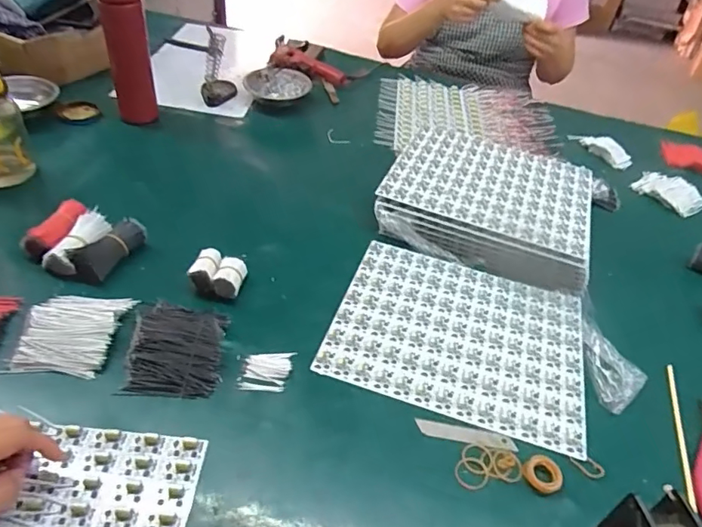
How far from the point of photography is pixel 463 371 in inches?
22.90

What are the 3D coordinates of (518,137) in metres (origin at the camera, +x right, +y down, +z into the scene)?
(0.314, -0.238, 0.974)

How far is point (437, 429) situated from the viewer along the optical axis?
0.52 m

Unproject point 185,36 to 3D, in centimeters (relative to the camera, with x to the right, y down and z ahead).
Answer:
(-37.6, -51.5, 117.6)

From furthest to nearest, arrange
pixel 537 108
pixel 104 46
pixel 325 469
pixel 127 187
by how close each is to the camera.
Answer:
pixel 537 108
pixel 104 46
pixel 127 187
pixel 325 469

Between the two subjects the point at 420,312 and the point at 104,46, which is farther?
the point at 104,46

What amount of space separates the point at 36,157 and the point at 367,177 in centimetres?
52.7

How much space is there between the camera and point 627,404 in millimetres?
561

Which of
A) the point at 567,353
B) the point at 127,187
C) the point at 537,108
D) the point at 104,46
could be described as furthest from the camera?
the point at 537,108

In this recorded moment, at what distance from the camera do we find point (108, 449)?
46.3 cm

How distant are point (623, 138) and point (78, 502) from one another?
1065 millimetres

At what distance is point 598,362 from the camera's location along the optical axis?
60.9 cm

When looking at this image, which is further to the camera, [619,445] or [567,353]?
[567,353]

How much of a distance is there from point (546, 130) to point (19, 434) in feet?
3.19

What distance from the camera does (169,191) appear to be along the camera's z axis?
2.760 ft

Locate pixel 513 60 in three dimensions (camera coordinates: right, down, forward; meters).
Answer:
(0.398, -0.496, 1.267)

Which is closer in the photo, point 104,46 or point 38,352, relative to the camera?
point 38,352

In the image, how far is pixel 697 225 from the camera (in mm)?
854

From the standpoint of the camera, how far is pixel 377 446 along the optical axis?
1.655ft

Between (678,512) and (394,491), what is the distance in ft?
0.73

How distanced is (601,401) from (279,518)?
0.36 m

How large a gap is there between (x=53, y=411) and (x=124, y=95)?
80.8 centimetres

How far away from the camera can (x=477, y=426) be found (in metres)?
0.53
